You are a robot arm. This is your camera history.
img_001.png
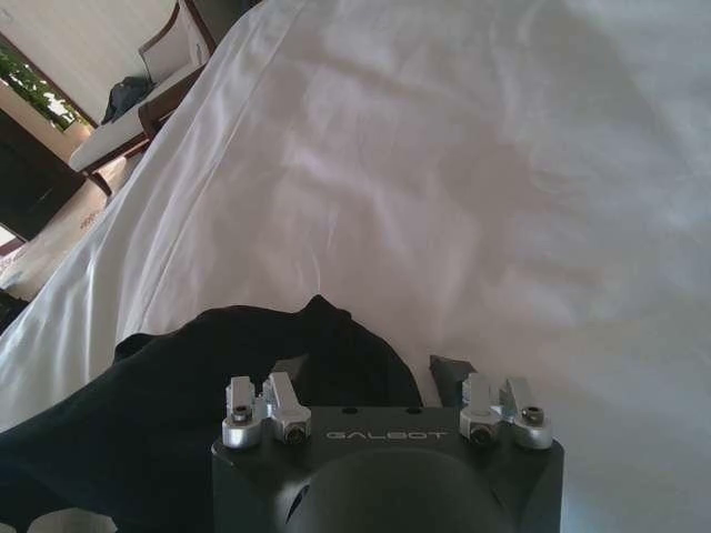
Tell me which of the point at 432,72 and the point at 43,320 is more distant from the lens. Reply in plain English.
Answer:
It would be the point at 43,320.
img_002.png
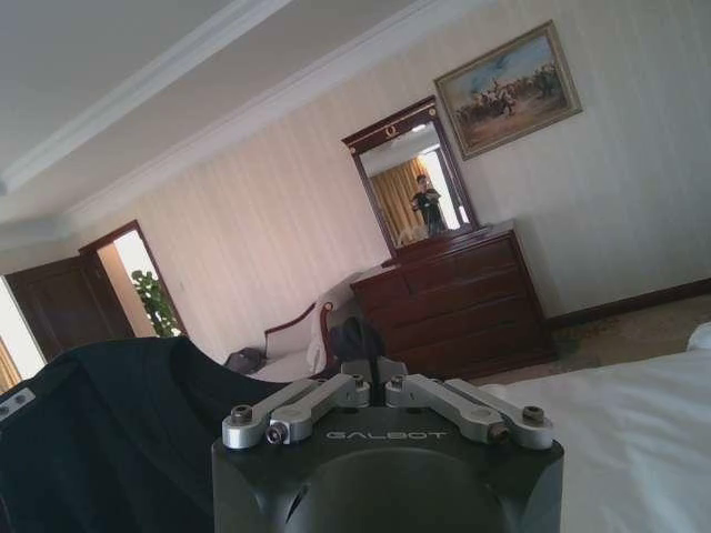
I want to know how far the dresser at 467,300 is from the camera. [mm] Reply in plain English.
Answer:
Looks like 2881 mm.
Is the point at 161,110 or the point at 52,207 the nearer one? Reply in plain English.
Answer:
The point at 161,110, I think.
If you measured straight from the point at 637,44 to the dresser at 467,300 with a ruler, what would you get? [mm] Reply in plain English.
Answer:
They're about 1879 mm apart.
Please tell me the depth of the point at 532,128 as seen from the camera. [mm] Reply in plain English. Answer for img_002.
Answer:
Maybe 2941 mm.
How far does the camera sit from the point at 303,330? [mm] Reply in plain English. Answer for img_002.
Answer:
3830 mm from the camera.
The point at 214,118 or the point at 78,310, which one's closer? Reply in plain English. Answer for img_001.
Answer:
Should be the point at 78,310.
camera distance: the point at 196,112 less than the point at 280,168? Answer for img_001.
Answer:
No
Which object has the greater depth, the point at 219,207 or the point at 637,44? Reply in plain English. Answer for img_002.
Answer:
I'd go with the point at 219,207.
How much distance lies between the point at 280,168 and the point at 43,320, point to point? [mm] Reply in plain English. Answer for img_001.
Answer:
Straight line: 331 mm.
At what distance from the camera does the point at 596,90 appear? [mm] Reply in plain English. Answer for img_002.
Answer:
Somewhere near 2771 mm.
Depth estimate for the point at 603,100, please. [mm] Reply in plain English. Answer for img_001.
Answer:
I'd estimate 259 mm.
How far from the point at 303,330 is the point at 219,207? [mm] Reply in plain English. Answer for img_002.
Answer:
Best guess: 1363 mm.
